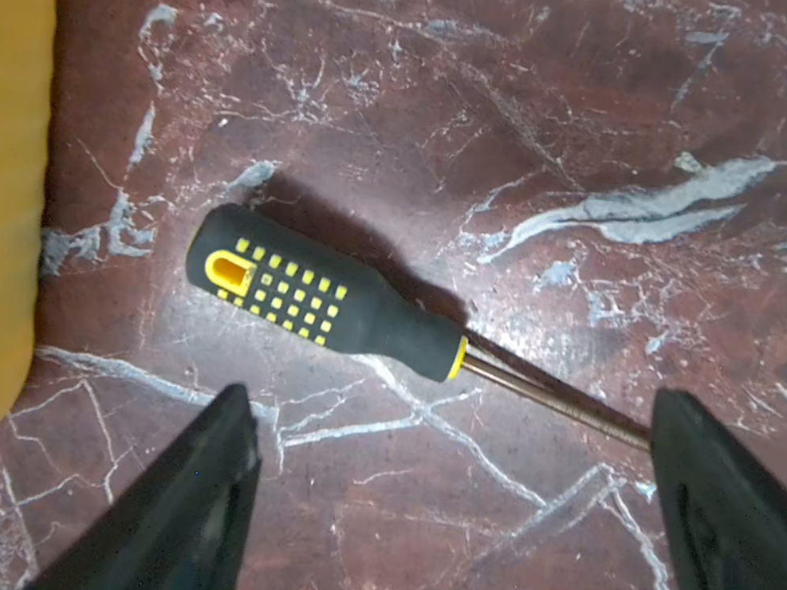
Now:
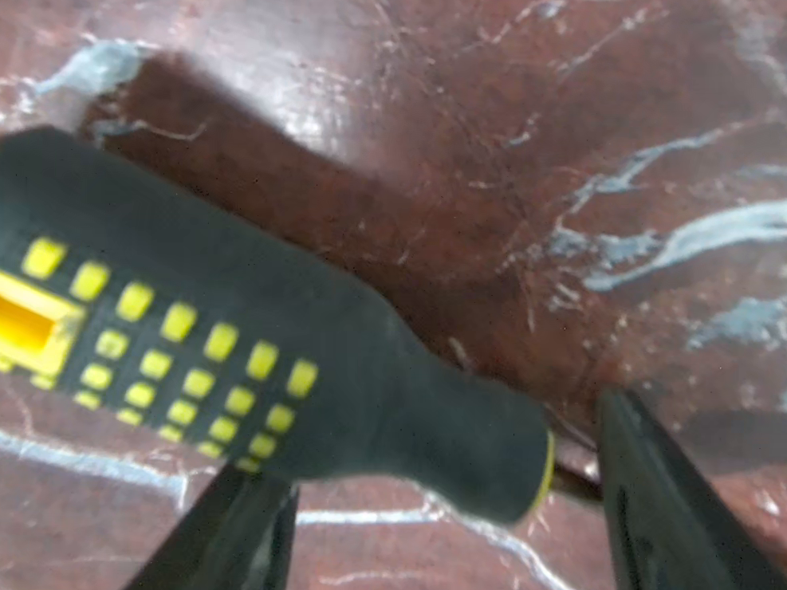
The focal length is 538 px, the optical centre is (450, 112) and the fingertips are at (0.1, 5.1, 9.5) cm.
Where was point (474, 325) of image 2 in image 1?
[427, 290]
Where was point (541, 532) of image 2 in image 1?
[478, 427]
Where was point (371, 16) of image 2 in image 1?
[371, 141]
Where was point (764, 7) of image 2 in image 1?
[529, 123]
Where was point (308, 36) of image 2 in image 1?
[346, 151]
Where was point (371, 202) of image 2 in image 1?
[374, 227]
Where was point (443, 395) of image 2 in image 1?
[407, 309]
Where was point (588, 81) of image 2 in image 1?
[463, 160]
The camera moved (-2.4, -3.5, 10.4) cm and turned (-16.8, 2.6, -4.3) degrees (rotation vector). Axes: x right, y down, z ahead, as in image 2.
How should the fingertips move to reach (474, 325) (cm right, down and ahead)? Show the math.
In image 1: (427, 290)
Lens distortion: small
Corrected for the turn = (427, 290) rotated by (16.8, -2.6, 4.3) degrees = (397, 124)
Parallax in y = 124 − 325 = -201 px
Pixels from centre = 124 − 112 = 12 px
Depth = (focal length × move down − pixels from centre × move ahead) / parallax = (538 × (-3.5) − 12 × 10.4) / (-201) = (-1883 − 124.8) / (-201) = -2007.8 / (-201) = 10.0 cm
Right of the camera ≈ 0.5 cm
Down from the camera ≈ 3.7 cm
Offset = (right, down, depth) − fingertips = (0.5, 3.7, 10.0) − (0.1, 5.1, 9.5) = (0.4, -1.4, 0.5) cm
Between the fingers? maybe
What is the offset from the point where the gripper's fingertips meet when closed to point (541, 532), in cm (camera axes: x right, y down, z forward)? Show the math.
In image 1: (478, 427)
Lens distortion: small
Corrected for the turn = (478, 427) rotated by (16.8, -2.6, 4.3) degrees = (436, 242)
Parallax in y = 242 − 532 = -290 px
Pixels from centre = 242 − 112 = 130 px
Depth = (focal length × move down − pixels from centre × move ahead) / parallax = (538 × (-3.5) − 130 × 10.4) / (-290) = (-1883 − 1352) / (-290) = -3235 / (-290) = 11.2 cm
Right of the camera ≈ 1.9 cm
Down from the camera ≈ 8.2 cm
Offset = (right, down, depth) − fingertips = (1.9, 8.2, 11.2) − (0.1, 5.1, 9.5) = (1.8, 3.1, 1.7) cm
Between the fingers? no
